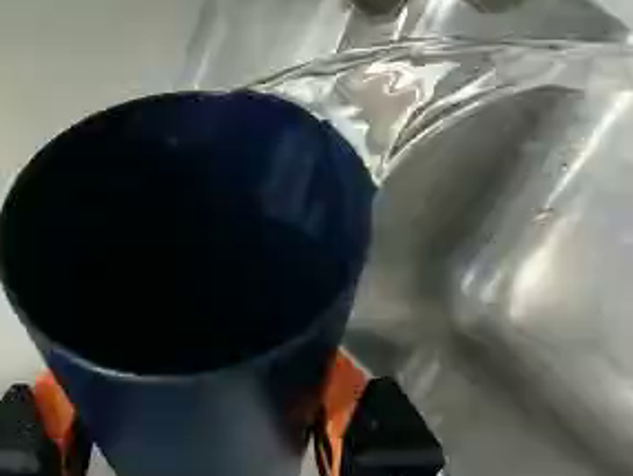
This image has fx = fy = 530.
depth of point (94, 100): 17.1 inches
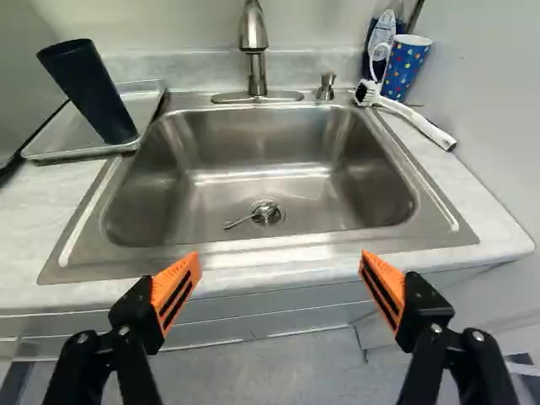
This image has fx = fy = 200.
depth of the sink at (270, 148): 25.2 inches
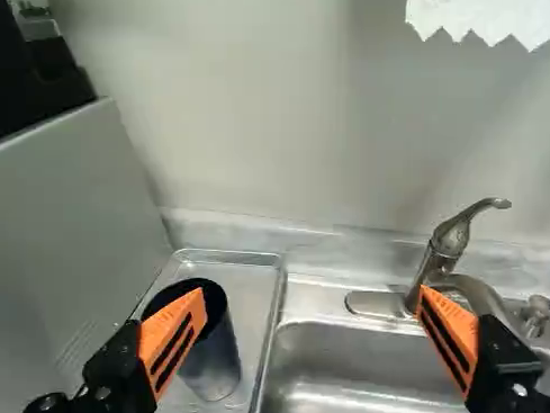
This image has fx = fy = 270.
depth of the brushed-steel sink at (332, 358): 19.2 inches
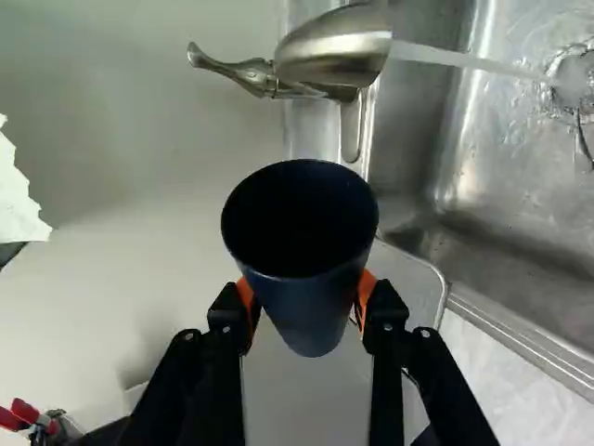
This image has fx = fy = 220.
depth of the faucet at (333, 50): 6.2 inches
